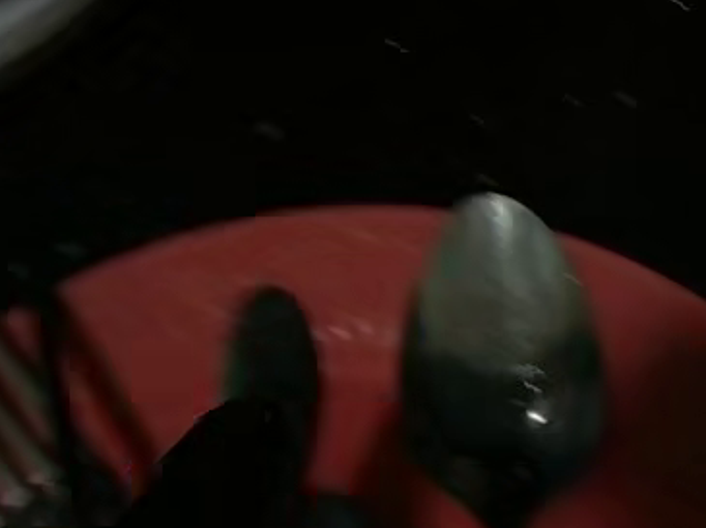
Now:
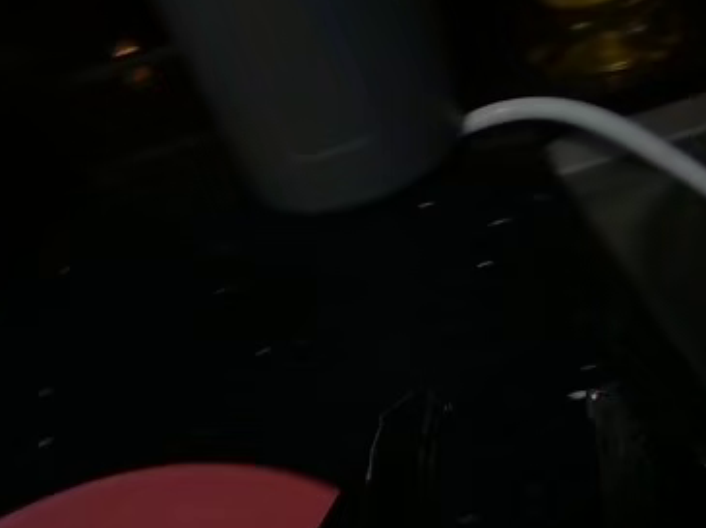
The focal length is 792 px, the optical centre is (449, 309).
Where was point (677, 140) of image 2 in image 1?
out of view
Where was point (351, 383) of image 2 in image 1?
[705, 179]
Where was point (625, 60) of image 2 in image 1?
out of view
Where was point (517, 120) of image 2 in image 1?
out of view
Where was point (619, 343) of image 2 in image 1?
out of view
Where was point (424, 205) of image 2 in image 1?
out of view
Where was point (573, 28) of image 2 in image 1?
out of view
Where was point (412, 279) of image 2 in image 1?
out of view
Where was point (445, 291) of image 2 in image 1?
out of view
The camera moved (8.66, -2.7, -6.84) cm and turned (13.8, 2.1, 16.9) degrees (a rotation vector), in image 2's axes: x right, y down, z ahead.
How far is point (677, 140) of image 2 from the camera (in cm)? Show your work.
In image 1: out of view, so can't triangulate
Estimated depth ≈ 39.5 cm
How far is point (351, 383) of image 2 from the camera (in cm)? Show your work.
In image 1: (705, 179)
Lens distortion: small
Corrected for the turn = (705, 179) rotated by (-13.8, -2.1, -16.9) degrees = (649, 306)
Disparity in x = 649 - 351 = 298 px
Pixels from centre = 649 - 449 = 200 px
Depth = (focal length × move right - pixels from centre × move ahead) / disparity = (792 × 8.66 - 200 × (-6.84)) / 298 = (6858.72 - (-1368)) / 298 = 8226.72 / 298 = 27.6 cm
